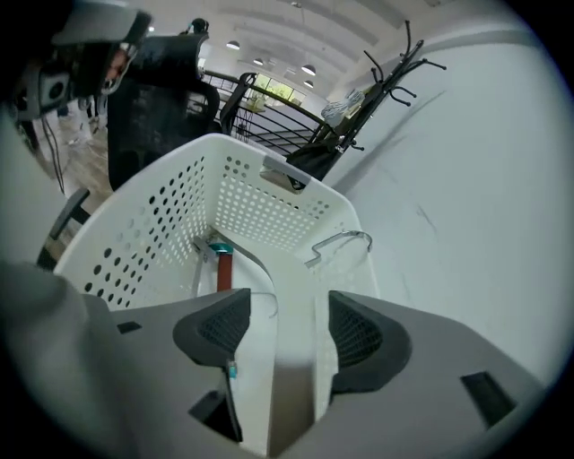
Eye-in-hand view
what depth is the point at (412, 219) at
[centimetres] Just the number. 38.3
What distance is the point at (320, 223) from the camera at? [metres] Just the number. 0.284
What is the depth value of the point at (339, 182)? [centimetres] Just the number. 100.0
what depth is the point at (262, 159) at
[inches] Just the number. 8.1
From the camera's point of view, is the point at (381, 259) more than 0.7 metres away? No
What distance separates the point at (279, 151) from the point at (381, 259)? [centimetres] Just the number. 258.0
